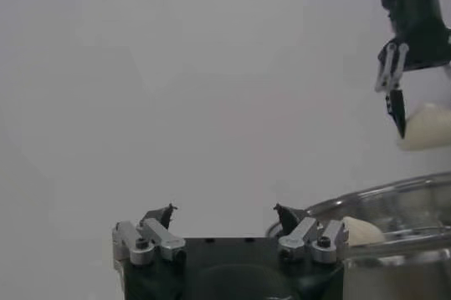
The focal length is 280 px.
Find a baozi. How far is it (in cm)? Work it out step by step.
Location: (438, 126)
Endpoints: (432, 103), (439, 146)
Span in the image = √((439 − 432)² + (146 − 103)²) = 44 px
Actual span ≈ 5.0 cm
Distance = focal length × actual span ÷ span in the image = 280 × 5.0 ÷ 44 = 31.8 cm
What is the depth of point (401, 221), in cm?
40.8
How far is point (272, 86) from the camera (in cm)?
70.1
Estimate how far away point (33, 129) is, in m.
0.58
